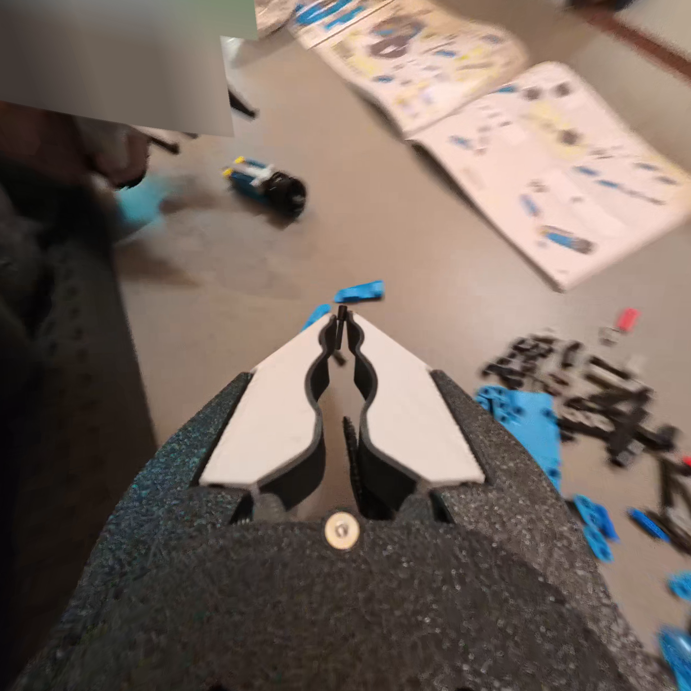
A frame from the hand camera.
distance camera pixel [278, 25]
In cm, please. Leave out the unit.
Answer: 33.3
How far is pixel [382, 418] away from pixel [262, 61]? In cm, please. Leave out the unit.
Answer: 44.7
Along the viewing direction, how far away is pixel [262, 61]? In cm, please. Leave out the unit.
Answer: 33.6
